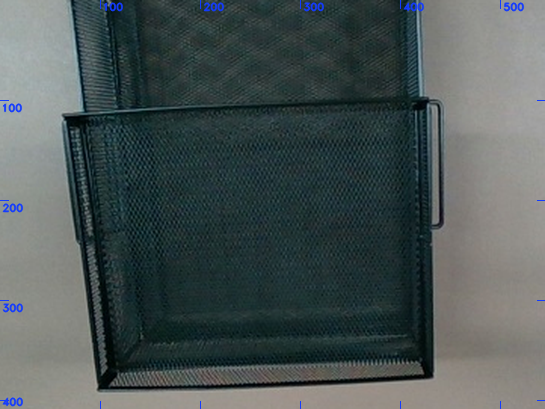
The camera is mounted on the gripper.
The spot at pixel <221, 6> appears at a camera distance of 539 millimeters.
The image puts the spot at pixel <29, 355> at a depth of 604 millimeters.
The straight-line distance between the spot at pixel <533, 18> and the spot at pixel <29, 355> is 582 millimeters.
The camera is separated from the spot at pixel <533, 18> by 513 millimeters.
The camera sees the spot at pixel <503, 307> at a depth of 545 millimeters.
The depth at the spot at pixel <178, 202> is 554 millimeters.
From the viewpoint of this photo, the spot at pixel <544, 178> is 527 millimeters away.
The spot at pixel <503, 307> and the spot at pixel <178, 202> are 326 millimeters apart.
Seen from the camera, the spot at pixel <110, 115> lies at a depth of 415 millimeters.
